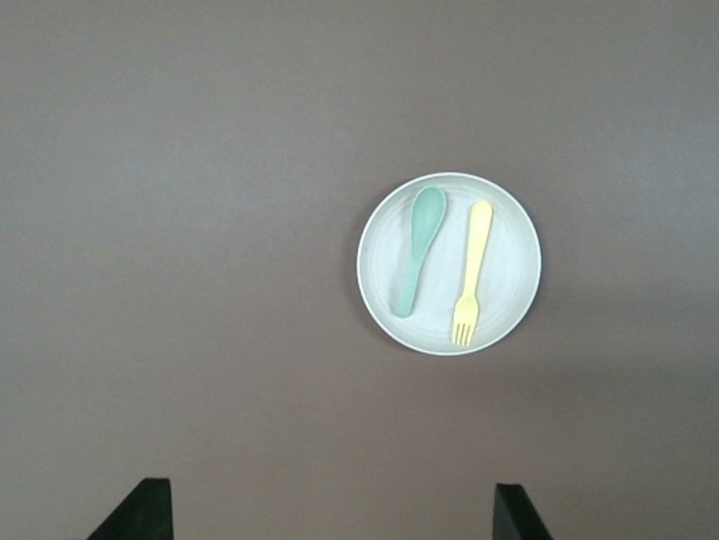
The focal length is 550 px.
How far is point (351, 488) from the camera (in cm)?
65.7
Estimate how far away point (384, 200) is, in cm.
61.1
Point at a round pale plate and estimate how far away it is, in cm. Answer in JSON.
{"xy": [512, 260], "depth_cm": 60.8}
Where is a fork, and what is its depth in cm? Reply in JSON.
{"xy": [481, 213], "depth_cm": 59.7}
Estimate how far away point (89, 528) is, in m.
0.677
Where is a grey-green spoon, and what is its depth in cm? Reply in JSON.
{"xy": [427, 213], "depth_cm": 59.4}
